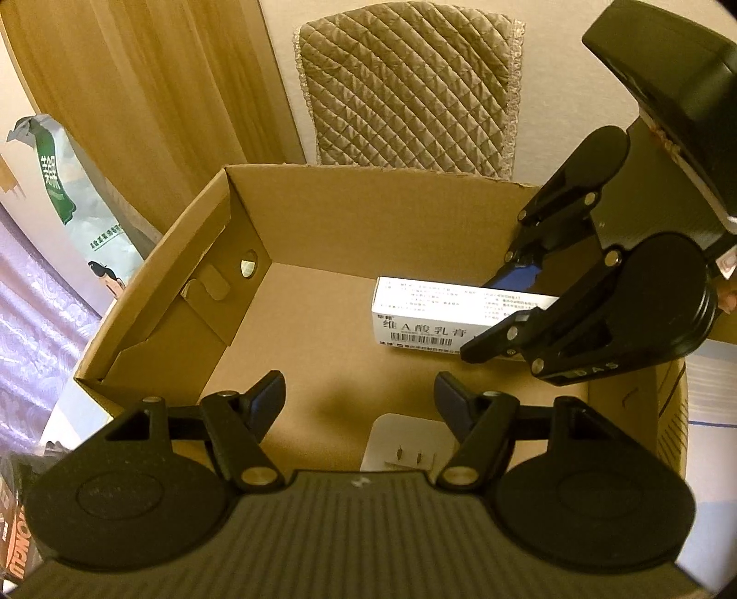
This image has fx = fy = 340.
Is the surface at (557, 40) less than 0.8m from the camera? yes
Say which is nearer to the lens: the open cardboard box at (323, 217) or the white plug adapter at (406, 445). the white plug adapter
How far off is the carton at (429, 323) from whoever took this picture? 0.186m
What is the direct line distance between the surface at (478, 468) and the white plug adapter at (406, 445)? 0.154m
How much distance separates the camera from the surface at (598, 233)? 0.121m
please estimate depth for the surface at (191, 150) 0.483m
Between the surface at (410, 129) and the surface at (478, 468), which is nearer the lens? the surface at (478, 468)
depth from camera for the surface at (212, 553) 0.036m
